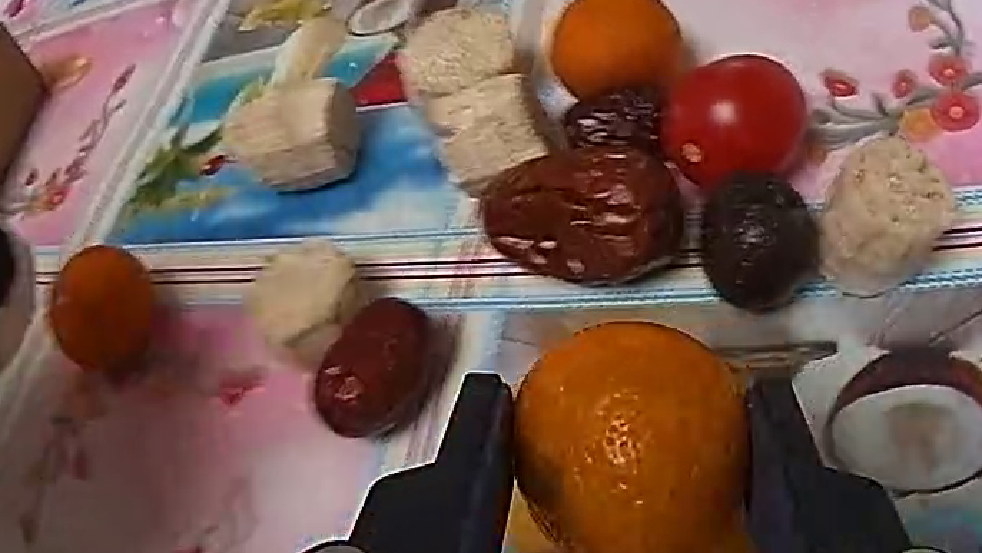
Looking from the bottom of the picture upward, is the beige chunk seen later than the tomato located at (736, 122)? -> No
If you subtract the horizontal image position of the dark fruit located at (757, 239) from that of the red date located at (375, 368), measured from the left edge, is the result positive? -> No
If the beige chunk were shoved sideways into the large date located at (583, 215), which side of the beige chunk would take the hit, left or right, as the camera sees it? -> Right
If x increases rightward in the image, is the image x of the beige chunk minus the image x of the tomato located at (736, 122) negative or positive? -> Negative
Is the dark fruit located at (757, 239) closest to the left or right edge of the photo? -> Right
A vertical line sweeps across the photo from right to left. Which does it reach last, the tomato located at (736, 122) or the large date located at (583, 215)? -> The large date
